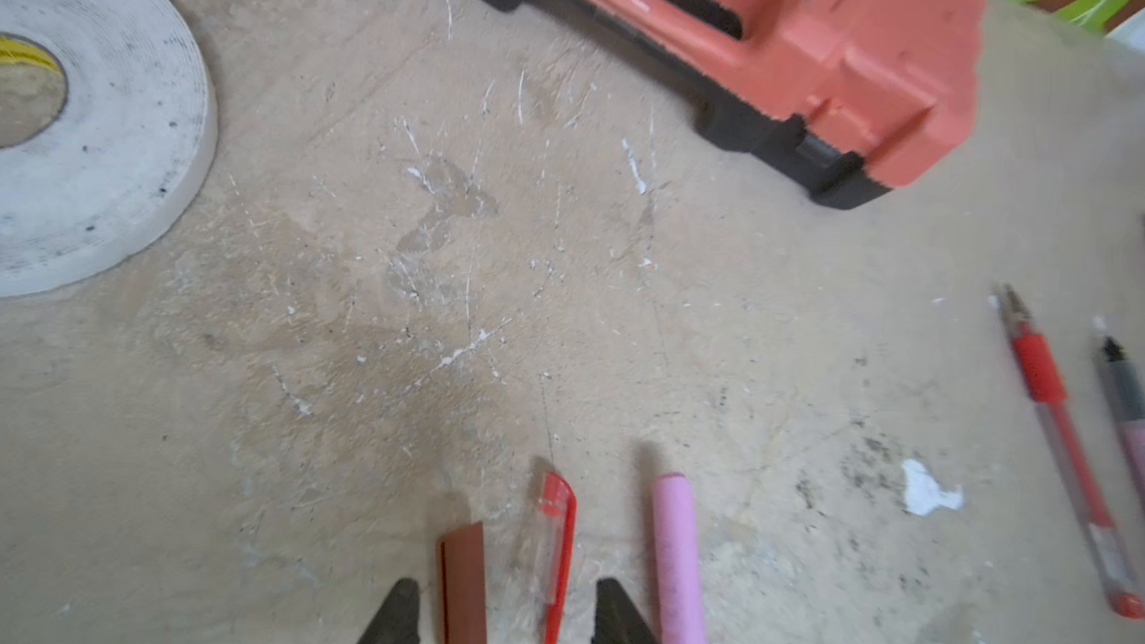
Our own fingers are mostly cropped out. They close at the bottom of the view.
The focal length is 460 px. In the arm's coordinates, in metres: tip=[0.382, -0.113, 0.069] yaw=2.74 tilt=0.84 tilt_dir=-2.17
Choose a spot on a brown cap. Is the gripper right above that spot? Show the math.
Brown cap: at (466, 610)
Going straight down, the gripper lands at: (468, 588)
Offset right in the picture ~ 0.000 m
Offset up in the picture ~ -0.005 m
Picture right, in the arm's axes = (cos(yaw), sin(yaw)) = (cos(2.74), sin(2.74)) = (-0.920, 0.391)
Picture up, in the arm's axes = (-sin(yaw), cos(yaw)) = (-0.391, -0.920)
Move = offset right * picture right + offset up * picture up = 0.000 * (-0.920, 0.391) + (-0.005) * (-0.391, -0.920) = (0.002, 0.005) m
Target = tip + move = (0.382, -0.113) + (0.002, 0.005) = (0.384, -0.108) m
Distance to move = sqrt(0.002**2 + 0.005**2) = 0.005 m
Lined up (within 0.02 m)? 0.005 < 0.02, so yes
